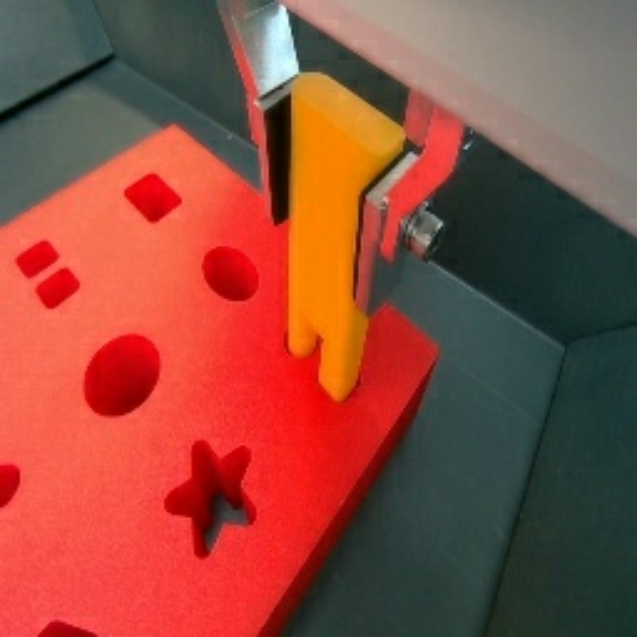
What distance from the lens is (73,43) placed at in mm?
405

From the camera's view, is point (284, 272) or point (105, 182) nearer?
point (284, 272)

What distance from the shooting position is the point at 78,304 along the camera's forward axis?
206 millimetres

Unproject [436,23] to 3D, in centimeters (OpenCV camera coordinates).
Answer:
(2.3, -4.0, 7.0)

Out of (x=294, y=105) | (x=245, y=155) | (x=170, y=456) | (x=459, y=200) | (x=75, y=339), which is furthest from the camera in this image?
(x=245, y=155)

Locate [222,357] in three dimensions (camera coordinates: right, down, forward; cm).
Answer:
(-4.5, 1.5, 19.7)

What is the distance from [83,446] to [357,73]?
0.250m

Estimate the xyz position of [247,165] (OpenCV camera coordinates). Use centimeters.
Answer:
(-5.8, -10.4, 35.2)

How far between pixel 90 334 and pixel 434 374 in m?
0.203

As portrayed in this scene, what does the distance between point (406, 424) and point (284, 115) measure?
0.142m

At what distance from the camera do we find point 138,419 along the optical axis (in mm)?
178

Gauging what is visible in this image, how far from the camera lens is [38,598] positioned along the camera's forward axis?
0.462 ft

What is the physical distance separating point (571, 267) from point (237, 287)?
0.214 metres

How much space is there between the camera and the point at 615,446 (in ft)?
0.639

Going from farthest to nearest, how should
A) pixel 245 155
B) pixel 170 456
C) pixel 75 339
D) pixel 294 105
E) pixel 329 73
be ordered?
pixel 245 155
pixel 329 73
pixel 75 339
pixel 170 456
pixel 294 105

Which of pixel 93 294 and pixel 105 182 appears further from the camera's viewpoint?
pixel 105 182

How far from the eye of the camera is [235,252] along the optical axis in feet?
0.754

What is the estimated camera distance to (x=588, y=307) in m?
0.250

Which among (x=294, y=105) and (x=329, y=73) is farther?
(x=329, y=73)

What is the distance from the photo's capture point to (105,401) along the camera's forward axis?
0.200 meters

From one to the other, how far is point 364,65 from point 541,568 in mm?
256

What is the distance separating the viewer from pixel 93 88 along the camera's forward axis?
404 millimetres

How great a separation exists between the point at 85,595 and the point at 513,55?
0.178 meters
